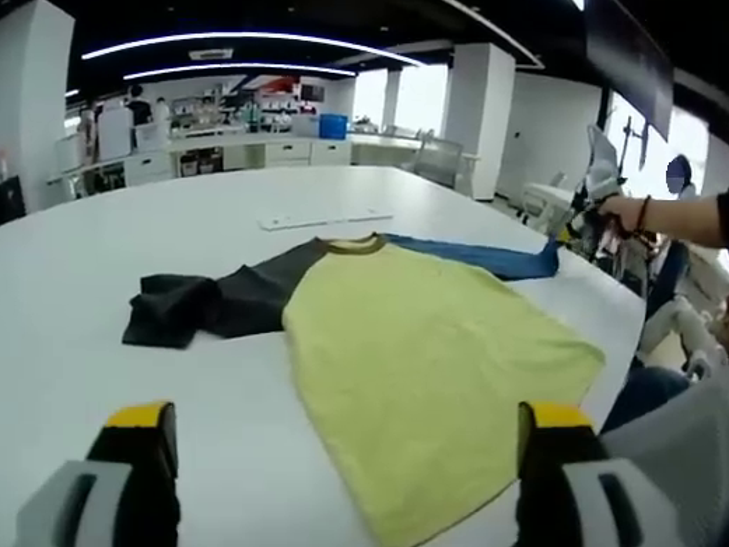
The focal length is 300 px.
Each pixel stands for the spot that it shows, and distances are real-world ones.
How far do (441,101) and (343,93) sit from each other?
2.588m

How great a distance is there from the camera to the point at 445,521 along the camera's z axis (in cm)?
14.5

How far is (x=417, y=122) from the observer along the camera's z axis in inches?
213.64

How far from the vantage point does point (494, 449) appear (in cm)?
19.9

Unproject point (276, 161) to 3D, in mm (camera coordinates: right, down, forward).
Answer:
(-718, -935, 2256)

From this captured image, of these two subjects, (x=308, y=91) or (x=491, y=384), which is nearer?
(x=491, y=384)

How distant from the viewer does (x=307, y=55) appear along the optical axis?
535.7 cm

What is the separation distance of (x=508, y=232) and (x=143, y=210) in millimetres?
946

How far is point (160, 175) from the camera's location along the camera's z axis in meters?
1.777

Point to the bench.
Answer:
(24, 332)

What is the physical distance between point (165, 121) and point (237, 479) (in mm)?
2526

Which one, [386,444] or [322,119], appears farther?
[322,119]

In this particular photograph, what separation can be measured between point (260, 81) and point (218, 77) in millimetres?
969

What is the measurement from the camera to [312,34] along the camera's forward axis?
389.4 centimetres

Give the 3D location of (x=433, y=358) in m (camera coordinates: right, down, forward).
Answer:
(0.071, 0.087, 0.290)

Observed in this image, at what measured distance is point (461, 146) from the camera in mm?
2684

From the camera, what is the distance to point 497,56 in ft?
10.963

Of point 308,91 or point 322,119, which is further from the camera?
point 308,91
